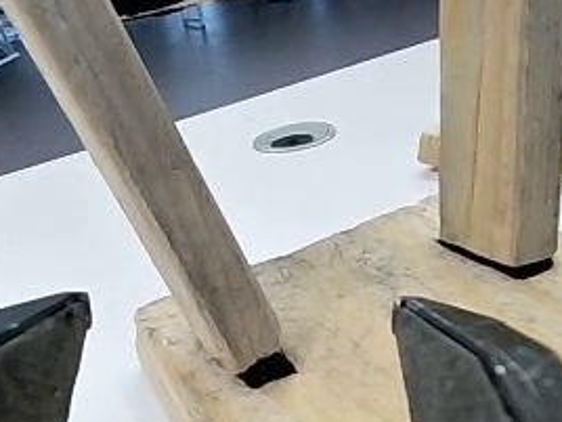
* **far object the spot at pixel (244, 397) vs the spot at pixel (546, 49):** spot at pixel (546, 49)
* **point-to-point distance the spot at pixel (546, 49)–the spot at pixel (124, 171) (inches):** 5.0
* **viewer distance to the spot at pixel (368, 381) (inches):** 6.5
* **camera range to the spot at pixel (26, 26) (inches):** 5.7
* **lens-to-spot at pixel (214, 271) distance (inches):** 6.2
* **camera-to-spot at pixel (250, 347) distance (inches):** 6.5
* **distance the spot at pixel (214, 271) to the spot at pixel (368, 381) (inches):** 2.0
